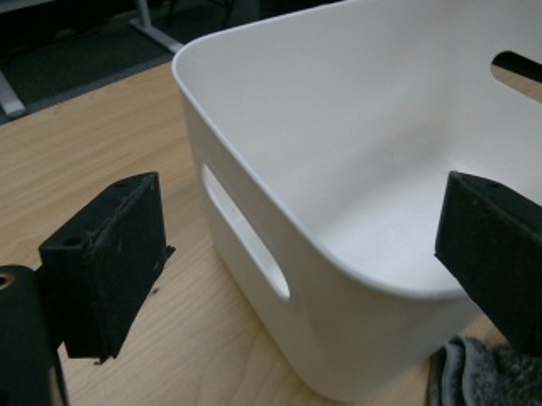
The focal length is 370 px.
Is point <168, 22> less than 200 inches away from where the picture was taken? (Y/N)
Y
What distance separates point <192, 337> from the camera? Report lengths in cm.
Somewhere near 23.9 centimetres.
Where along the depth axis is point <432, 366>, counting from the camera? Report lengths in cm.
It's about 22.3 centimetres away.
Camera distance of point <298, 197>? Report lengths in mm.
308 millimetres or so.
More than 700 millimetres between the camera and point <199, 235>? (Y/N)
N
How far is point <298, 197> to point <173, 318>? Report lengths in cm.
Straight line: 13.6 centimetres.
